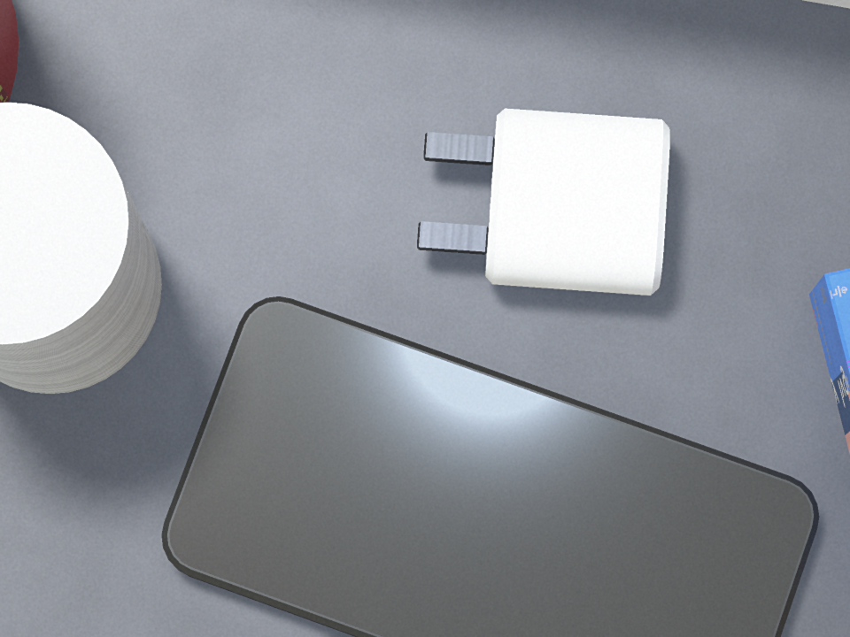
- Give me the range from the camera to the phone at pixel (x=467, y=499). Answer in m.
= 0.680
- how far away is the spot at pixel (x=760, y=412) from the charger at pixel (x=564, y=201)
Answer in m.
= 0.071
- What distance is the spot at pixel (x=830, y=466) from the camera at? Answer in m.
= 0.690
- Between the spot at pixel (x=212, y=497) and the phone at pixel (x=467, y=499), what's the distance? Answer in m.
= 0.061
- How far is the charger at pixel (x=564, y=201) from where the picture was taken? Answer in m.
= 0.679
- Find the depth of the spot at pixel (x=489, y=607). Answer in m.
= 0.676
- Estimate the distance from the camera to the spot at pixel (x=760, y=412). Answer in m.
= 0.692
- What depth does the camera see the spot at pixel (x=482, y=530) at? Answer in m.
= 0.679
